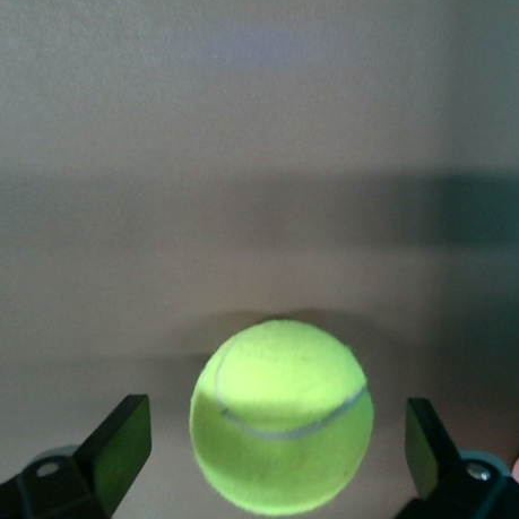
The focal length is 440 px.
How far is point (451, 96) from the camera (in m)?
0.163
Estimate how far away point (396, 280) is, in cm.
18.2
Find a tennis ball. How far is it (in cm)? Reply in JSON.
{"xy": [280, 408], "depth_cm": 15.3}
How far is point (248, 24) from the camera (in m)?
0.150
